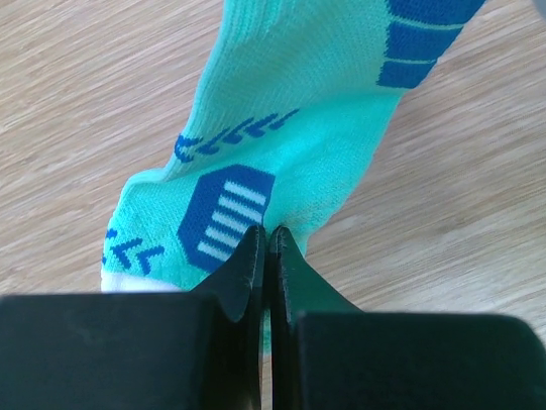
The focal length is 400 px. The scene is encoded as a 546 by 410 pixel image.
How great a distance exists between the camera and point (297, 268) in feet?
0.344

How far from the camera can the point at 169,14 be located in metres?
0.231

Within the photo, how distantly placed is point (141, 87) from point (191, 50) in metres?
0.035

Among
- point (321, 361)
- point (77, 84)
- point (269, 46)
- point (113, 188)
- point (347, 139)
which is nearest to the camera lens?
point (321, 361)

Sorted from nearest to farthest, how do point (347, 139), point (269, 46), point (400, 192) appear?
1. point (269, 46)
2. point (347, 139)
3. point (400, 192)

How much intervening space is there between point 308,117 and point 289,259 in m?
0.055

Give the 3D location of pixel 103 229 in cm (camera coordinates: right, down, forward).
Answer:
(-8.9, 1.3, 20.8)

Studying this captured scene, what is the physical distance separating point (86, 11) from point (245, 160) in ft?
0.596

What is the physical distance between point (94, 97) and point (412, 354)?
242 millimetres

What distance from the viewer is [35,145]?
0.232 meters

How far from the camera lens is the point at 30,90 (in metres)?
0.243

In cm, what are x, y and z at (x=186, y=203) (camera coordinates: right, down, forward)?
(-3.3, -0.1, 15.0)

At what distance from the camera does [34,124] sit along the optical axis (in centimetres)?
23.6

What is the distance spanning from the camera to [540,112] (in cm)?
17.0

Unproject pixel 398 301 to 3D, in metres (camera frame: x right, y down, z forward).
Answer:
(0.053, 0.041, 0.167)

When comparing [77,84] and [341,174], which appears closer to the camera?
[341,174]

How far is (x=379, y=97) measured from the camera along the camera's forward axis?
0.140 m

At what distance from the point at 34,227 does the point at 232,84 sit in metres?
0.167

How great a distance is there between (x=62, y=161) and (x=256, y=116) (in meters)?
0.149

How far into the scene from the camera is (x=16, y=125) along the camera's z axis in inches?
9.41

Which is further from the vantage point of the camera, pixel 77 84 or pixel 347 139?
pixel 77 84

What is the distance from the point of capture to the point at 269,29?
102mm

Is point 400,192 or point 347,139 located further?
point 400,192
